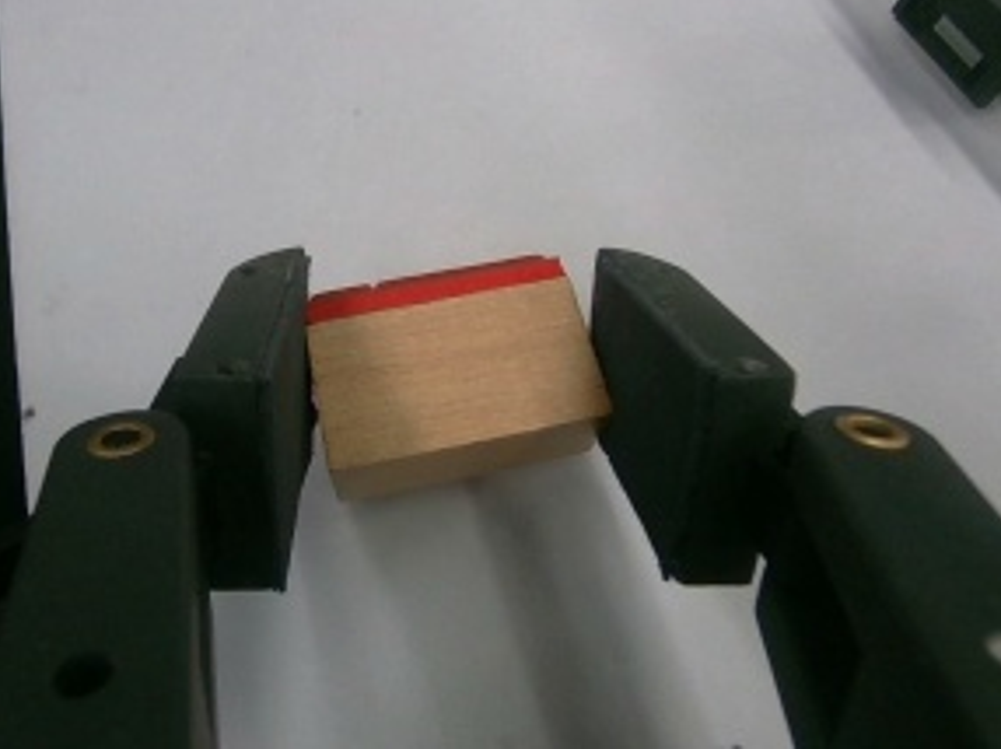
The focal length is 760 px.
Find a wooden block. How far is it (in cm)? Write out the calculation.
Position in the image: (456, 379)
Edge pixels: (319, 401), (590, 346)
Apparent span = √((590 − 319)² + (401 − 346)²) = 277 px
Physical span ≈ 3.4 cm
Distance = focal length × physical span / apparent span = 760 × 3.4 / 277 = 9.3 cm
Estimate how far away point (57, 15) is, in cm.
16.9
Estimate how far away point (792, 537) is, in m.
0.069
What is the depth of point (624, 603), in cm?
10.6
